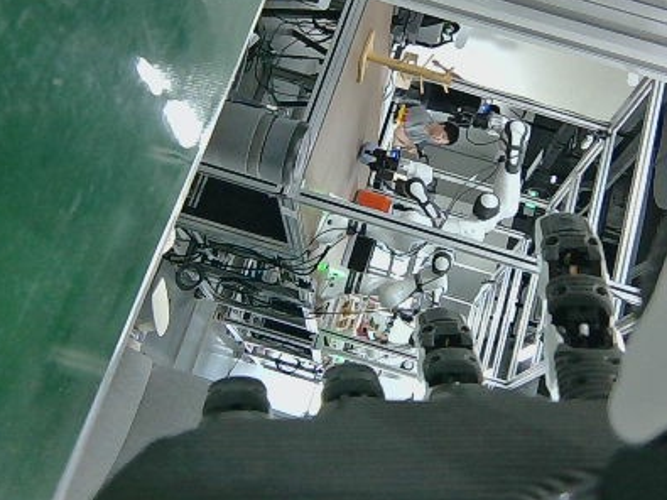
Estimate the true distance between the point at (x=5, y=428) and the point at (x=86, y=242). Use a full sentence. A string stretched from the point at (x=5, y=428) to the point at (x=86, y=242) would measure 5.3 cm.
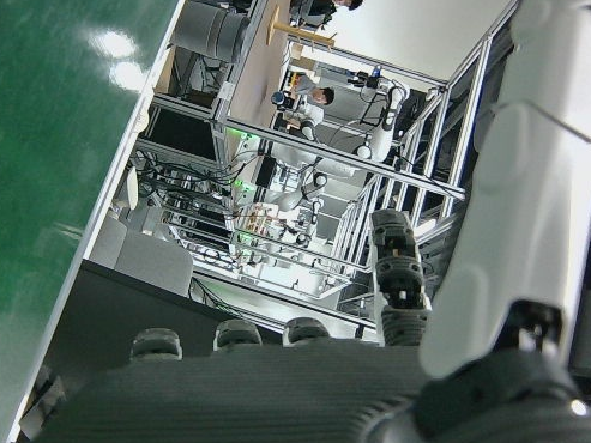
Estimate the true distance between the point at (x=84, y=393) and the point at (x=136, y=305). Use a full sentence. A string stretched from the point at (x=84, y=393) to the point at (x=136, y=305) would measure 37.2 cm.
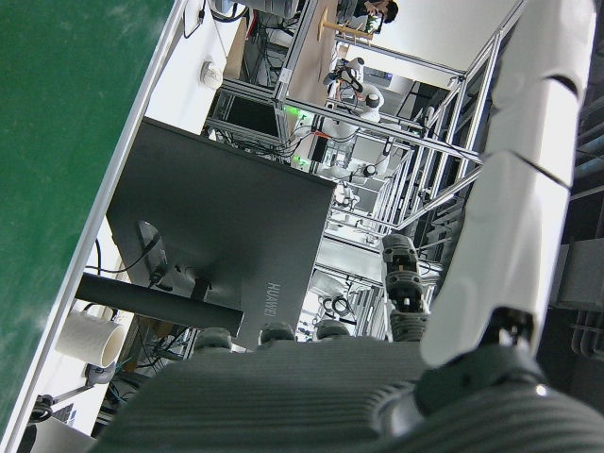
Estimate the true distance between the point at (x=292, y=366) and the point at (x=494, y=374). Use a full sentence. A string stretched from the point at (x=292, y=366) to the point at (x=494, y=374) would measure 4.1 cm.
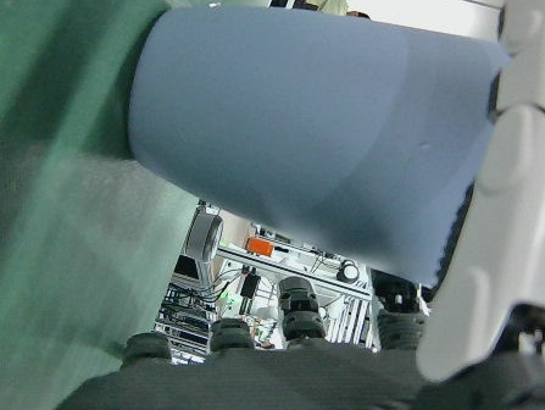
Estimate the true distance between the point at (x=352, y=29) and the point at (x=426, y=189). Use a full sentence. A string stretched from the point at (x=352, y=29) to the point at (x=426, y=189) would measure 4.8 cm.
